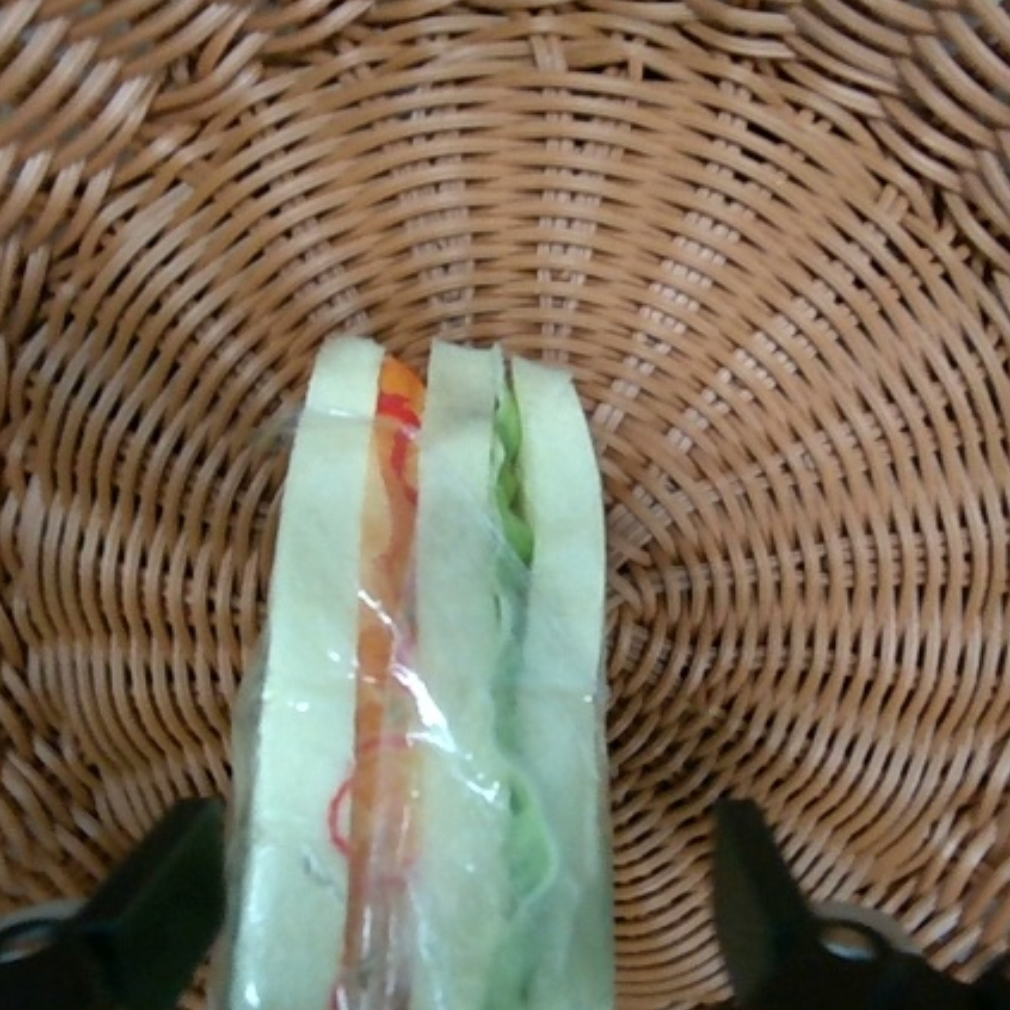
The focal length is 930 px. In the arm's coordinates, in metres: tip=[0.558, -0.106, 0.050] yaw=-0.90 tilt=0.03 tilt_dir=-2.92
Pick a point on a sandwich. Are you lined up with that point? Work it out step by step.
Sandwich: pixel (430, 755)
Spot straight below the gripper: (475, 822)
Offset right in the picture ≈ -0.003 m
Offset up in the picture ≈ 0.029 m
Picture right, in the arm's axes = (cos(yaw), sin(yaw)) = (cos(-0.90), sin(-0.90)) = (0.622, -0.783)
Picture up, in the arm's axes = (-sin(yaw), cos(yaw)) = (0.783, 0.622)
Move = offset right × picture right + offset up × picture up = -0.003 × (0.622, -0.783) + 0.029 × (0.783, 0.622) = (0.021, 0.020) m
New position = tip + move = (0.558, -0.106) + (0.021, 0.020) = (0.579, -0.086) m
Length of the move = √(0.021² + 0.020²) = 0.029 m
Lined up (within 0.02 m)? 0.029 ≥ 0.02, so no
